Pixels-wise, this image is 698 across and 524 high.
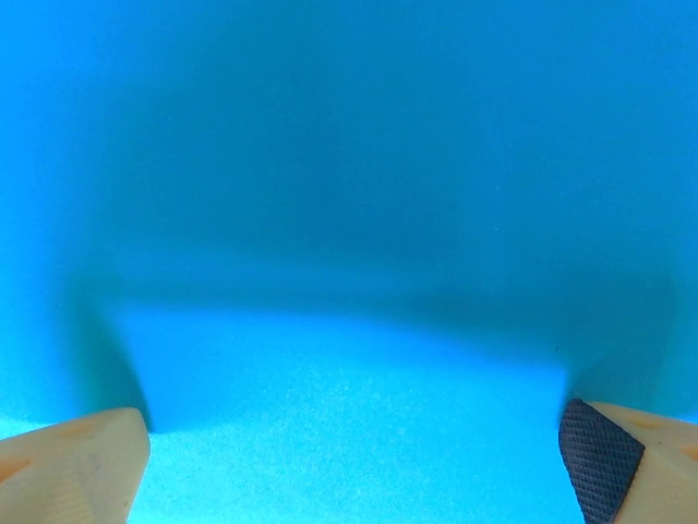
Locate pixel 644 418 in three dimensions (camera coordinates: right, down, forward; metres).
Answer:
(0.055, 0.030, 0.080)

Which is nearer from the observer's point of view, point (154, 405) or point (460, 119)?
point (460, 119)

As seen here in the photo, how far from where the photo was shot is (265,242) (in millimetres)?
80

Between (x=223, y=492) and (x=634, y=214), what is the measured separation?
0.359ft

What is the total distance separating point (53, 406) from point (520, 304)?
0.103 metres

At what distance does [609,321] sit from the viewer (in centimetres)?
8.6

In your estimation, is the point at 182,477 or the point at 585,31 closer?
the point at 585,31

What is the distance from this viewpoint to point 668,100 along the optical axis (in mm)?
70

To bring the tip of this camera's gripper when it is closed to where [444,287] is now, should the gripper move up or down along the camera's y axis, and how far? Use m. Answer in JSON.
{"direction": "up", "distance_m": 0.031}

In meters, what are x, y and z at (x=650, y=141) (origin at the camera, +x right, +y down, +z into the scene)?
(0.052, -0.021, 0.073)

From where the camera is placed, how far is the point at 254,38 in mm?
67

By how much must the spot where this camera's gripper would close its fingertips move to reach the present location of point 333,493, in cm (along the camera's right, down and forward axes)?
(-0.6, 2.1, 1.0)

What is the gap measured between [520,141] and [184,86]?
0.057m

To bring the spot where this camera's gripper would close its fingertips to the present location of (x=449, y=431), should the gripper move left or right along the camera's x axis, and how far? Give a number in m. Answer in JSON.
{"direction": "right", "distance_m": 0.021}

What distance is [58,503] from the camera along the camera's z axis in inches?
2.59

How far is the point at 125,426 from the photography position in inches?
3.35

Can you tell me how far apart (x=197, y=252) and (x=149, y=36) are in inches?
1.45

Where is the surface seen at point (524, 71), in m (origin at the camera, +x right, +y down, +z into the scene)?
(0.028, -0.031, 0.069)

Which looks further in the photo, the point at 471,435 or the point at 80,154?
the point at 471,435

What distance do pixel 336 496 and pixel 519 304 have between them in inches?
2.54

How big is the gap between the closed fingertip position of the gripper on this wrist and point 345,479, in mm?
19

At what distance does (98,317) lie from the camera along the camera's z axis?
0.086m

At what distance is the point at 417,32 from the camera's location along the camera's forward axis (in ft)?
0.219

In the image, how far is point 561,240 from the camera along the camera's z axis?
80mm

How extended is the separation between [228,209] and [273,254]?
12 mm
